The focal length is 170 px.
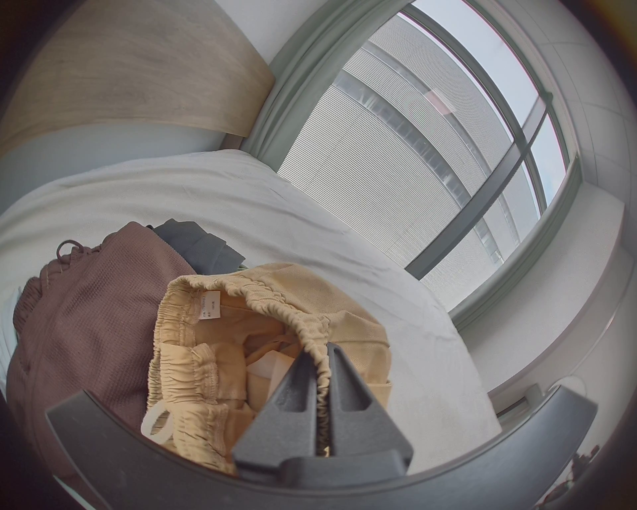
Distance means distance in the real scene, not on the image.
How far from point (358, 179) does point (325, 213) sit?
39.3 centimetres

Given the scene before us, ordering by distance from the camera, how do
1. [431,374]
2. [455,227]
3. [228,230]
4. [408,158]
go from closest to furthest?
[228,230] → [431,374] → [408,158] → [455,227]

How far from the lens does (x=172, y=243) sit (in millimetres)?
177

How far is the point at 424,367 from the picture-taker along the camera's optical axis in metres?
0.419

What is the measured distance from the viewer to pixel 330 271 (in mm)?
490

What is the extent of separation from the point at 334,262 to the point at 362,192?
792mm

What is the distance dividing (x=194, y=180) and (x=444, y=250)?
62.42 inches

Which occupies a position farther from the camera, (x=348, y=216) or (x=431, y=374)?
(x=348, y=216)

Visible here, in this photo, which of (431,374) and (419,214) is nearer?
(431,374)

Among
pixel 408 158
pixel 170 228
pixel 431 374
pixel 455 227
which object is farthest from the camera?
pixel 455 227

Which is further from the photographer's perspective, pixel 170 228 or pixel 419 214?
pixel 419 214

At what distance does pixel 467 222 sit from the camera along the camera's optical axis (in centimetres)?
108.5

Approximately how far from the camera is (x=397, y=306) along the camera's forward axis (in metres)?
0.623

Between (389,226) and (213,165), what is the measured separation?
46.71 inches

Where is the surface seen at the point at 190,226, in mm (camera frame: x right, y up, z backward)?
(-187, 42, -217)

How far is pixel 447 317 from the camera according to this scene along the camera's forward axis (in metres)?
1.093

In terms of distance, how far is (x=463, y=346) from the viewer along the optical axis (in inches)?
34.38

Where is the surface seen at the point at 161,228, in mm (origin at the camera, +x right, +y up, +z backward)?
(-213, 36, -182)

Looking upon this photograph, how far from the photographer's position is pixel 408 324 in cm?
56.7

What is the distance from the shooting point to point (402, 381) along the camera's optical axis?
0.324 m

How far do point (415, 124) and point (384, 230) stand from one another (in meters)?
0.800

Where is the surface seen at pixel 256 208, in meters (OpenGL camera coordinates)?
(-0.183, 0.141, -0.489)

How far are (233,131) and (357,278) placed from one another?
89.7 cm
